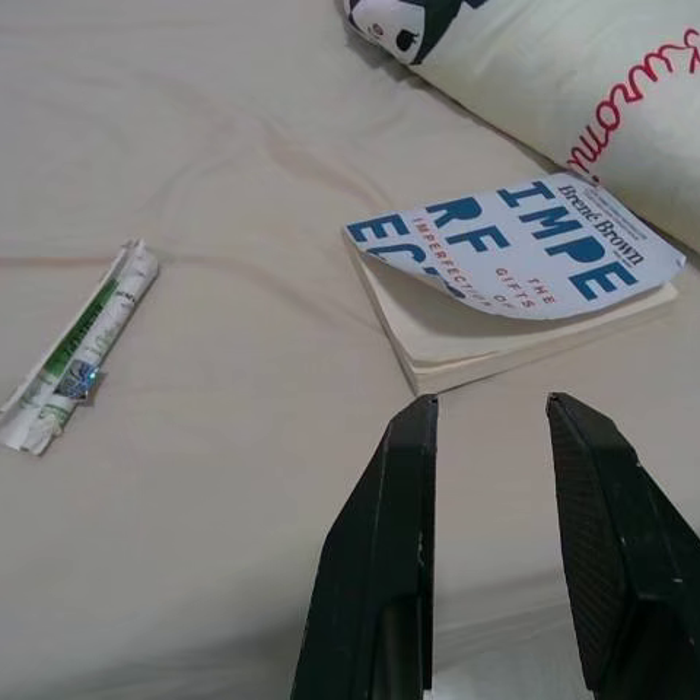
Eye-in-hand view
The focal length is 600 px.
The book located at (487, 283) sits 38.3 cm from the camera.
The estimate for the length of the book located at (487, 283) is 20.2 cm.
